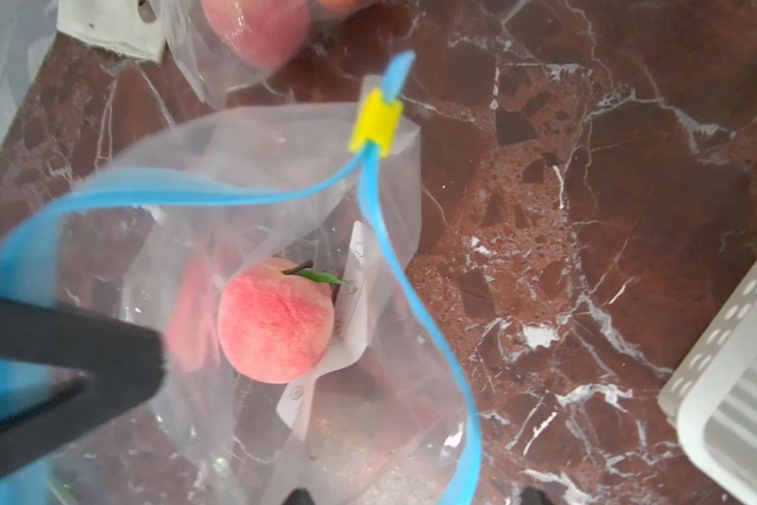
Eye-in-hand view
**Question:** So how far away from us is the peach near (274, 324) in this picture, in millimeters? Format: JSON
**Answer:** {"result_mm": 240}

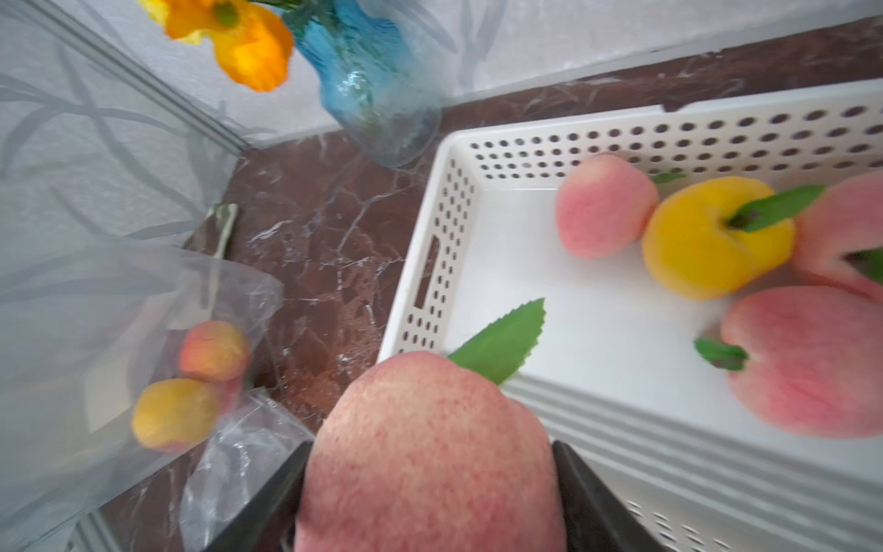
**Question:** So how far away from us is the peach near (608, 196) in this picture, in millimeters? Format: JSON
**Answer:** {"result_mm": 232}

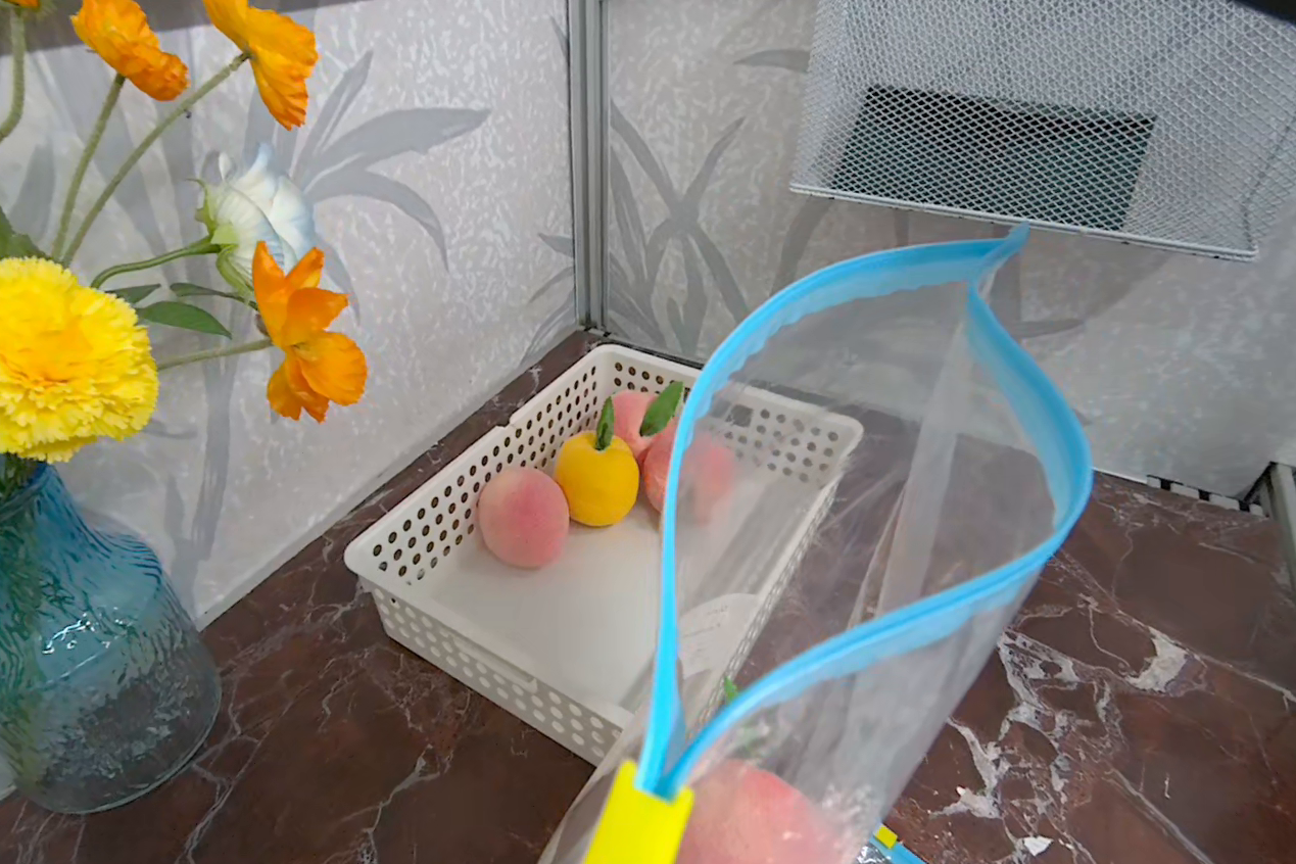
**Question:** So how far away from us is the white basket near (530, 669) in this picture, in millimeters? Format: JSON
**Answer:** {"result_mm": 390}

